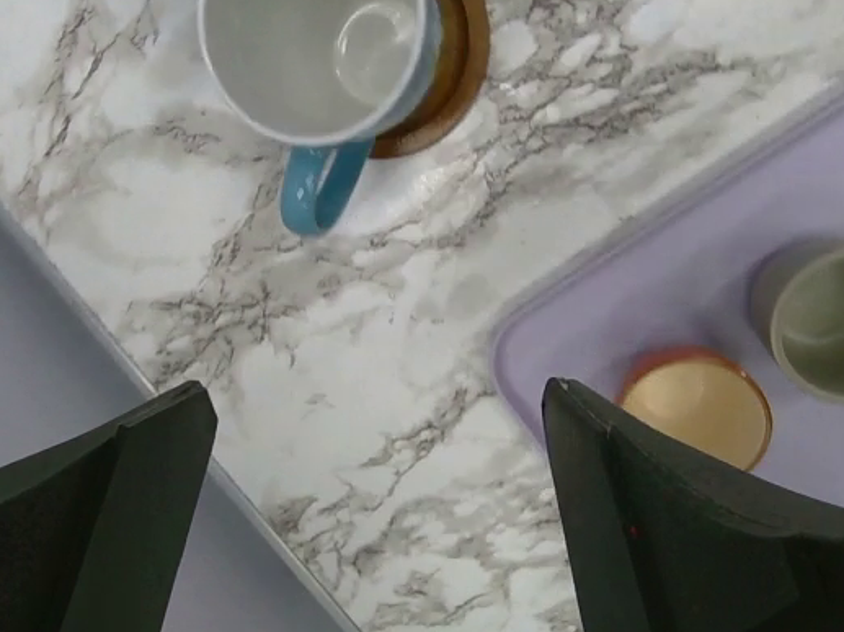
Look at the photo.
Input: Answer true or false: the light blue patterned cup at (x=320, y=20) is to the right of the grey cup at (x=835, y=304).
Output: false
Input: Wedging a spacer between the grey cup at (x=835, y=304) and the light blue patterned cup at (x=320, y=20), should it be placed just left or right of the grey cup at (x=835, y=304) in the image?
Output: left
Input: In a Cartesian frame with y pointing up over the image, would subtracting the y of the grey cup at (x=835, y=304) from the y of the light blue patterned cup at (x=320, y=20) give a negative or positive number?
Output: positive
